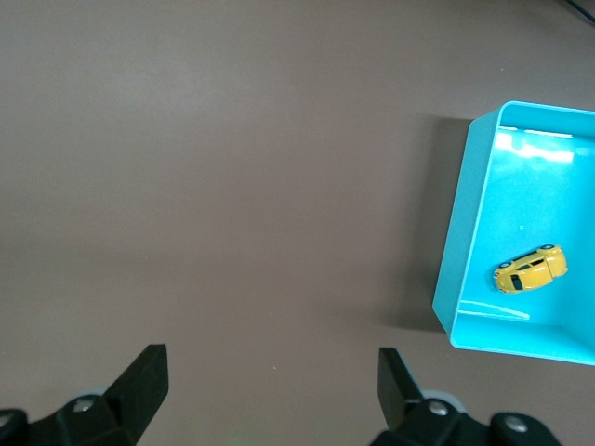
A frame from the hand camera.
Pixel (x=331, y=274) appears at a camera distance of 22 inches.
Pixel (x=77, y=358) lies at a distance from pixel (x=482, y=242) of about 27 inches.
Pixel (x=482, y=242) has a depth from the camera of 22 inches.
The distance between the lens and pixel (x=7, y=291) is 23 inches.
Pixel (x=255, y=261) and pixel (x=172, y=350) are 8 inches apart.
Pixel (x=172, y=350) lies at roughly 23 inches from the camera.
